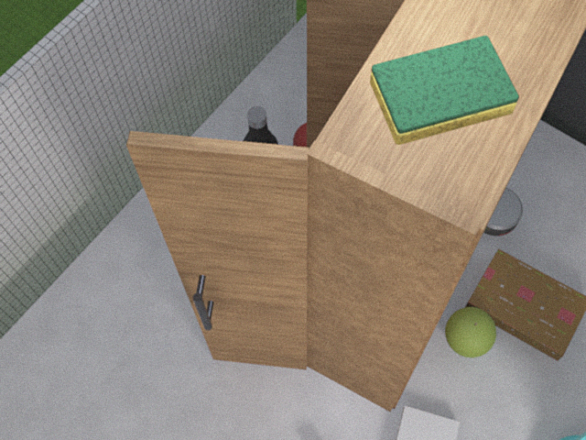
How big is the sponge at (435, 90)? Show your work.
True span ~ 10.9 cm
Edge pixels: (380, 106), (506, 71)
Apparent span = sqrt((506 - 380)**2 + (106 - 71)**2) = 131 px
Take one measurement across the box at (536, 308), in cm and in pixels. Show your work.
True span ~ 16.7 cm
Edge pixels: (482, 278), (575, 330)
Apparent span = sqrt((575 - 482)**2 + (330 - 278)**2) = 107 px
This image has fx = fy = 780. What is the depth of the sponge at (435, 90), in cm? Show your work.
Distance = focal length * true span / apparent span = 780 * 10.9 / 131 = 64.9 cm
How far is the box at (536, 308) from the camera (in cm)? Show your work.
Distance = focal length * true span / apparent span = 780 * 16.7 / 107 = 121.7 cm
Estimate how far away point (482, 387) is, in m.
1.25
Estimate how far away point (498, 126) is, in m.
0.66
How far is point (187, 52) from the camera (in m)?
1.44
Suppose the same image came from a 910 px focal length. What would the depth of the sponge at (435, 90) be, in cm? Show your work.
Distance = focal length * true span / apparent span = 910 * 10.9 / 131 = 75.7 cm
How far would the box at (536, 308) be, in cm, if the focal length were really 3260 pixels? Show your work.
Distance = focal length * true span / apparent span = 3260 * 16.7 / 107 = 508.8 cm
